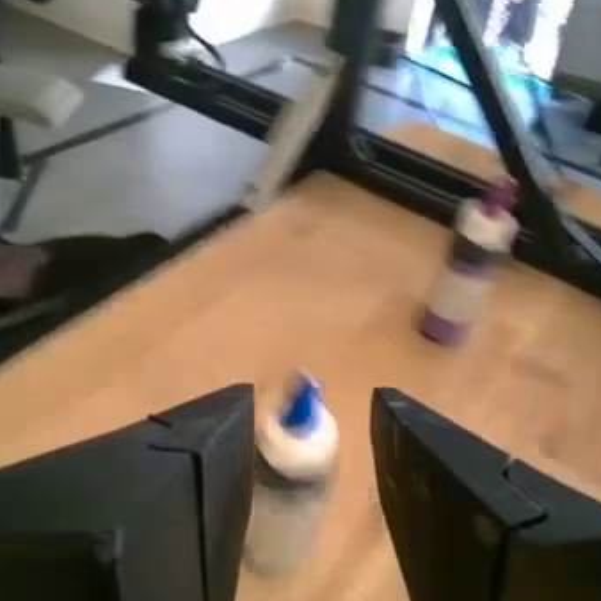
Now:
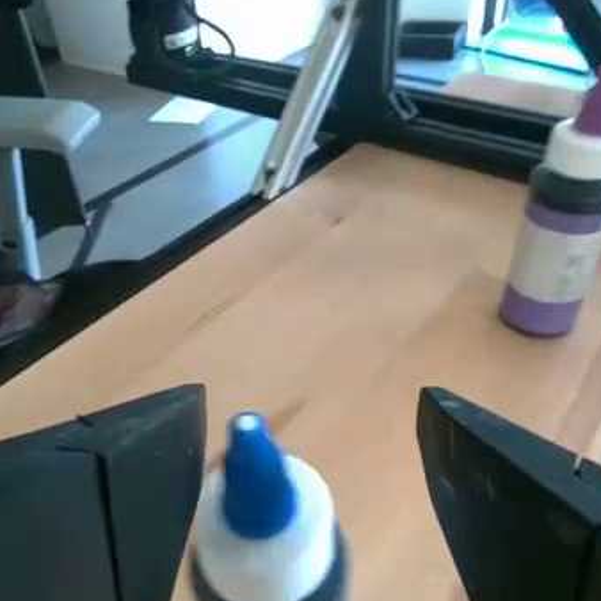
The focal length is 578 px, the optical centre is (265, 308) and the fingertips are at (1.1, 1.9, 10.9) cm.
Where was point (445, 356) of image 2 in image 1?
[378, 353]
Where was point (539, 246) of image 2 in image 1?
[449, 281]
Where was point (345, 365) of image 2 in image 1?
[307, 353]
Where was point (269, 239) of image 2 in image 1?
[251, 247]
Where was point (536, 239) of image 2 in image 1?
[447, 276]
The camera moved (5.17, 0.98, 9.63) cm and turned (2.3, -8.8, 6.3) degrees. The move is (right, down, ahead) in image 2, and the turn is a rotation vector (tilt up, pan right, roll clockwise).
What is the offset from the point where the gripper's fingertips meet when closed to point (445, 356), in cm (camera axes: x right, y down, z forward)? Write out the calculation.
In image 1: (378, 353)
Lens distortion: small
With the camera's turn undone = (378, 353) rotated by (-2.3, 8.8, -6.3) degrees = (480, 361)
Shift in x = 480 - 445 = 35 px
Pixels from centre = 480 - 265 = 215 px
Depth = (focal length * move right - pixels from centre * move ahead) / shift = (578 * 5.17 - 215 * 9.63) / 35 = (2988.26 - 2070.45) / 35 = 917.81 / 35 = 26.2 cm
Right of the camera = (x - centre x) * depth / focal length = (445 - 265) * 26.2 / 578 = 8.2 cm
Down from the camera = (y - centre y) * depth / focal length = (356 - 308) * 26.2 / 578 = 2.2 cm
From the fingertips = (right, down, depth) - fingertips = (8.2, 2.2, 26.2) - (1.1, 1.9, 10.9) = (7.1, 0.3, 15.3) cm
Between the fingers? no
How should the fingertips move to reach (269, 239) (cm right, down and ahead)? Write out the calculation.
In image 1: (251, 247)
Lens distortion: small
With the camera's turn undone = (251, 247) rotated by (-2.3, 8.8, -6.3) degrees = (335, 267)
Shift in x = 335 - 269 = 66 px
Pixels from centre = 335 - 265 = 70 px
Depth = (focal length * move right - pixels from centre * move ahead) / shift = (578 * 5.17 - 70 * 9.63) / 66 = (2988.26 - 674.1) / 66 = 2314.16 / 66 = 35.1 cm
Right of the camera = (x - centre x) * depth / focal length = (269 - 265) * 35.1 / 578 = 0.2 cm
Down from the camera = (y - centre y) * depth / focal length = (239 - 308) * 35.1 / 578 = -4.2 cm
From the fingertips = (right, down, depth) - fingertips = (0.2, -4.2, 35.1) - (1.1, 1.9, 10.9) = (-0.9, -6.1, 24.2) cm
Between the fingers? no
